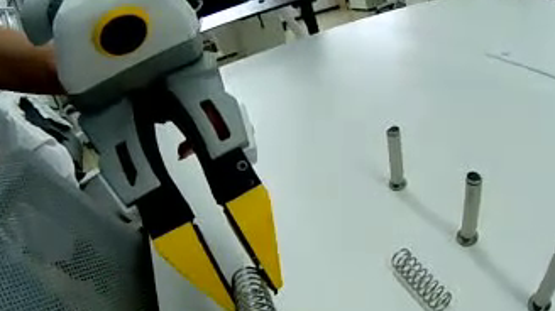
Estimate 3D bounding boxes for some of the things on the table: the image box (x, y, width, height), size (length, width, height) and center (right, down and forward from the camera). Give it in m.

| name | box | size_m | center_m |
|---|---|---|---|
| metal pin | [455, 171, 27, 76] | [0.013, 0.007, 0.057] | [0.134, 0.040, 0.220] |

